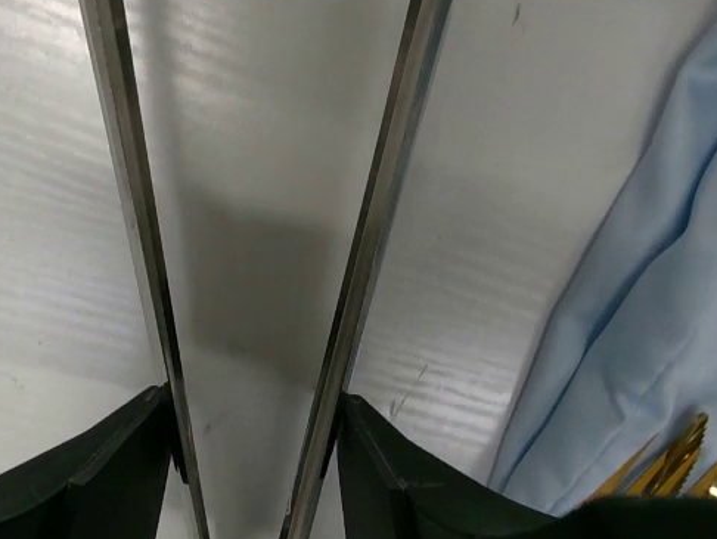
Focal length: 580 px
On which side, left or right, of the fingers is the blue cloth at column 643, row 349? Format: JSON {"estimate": "right"}
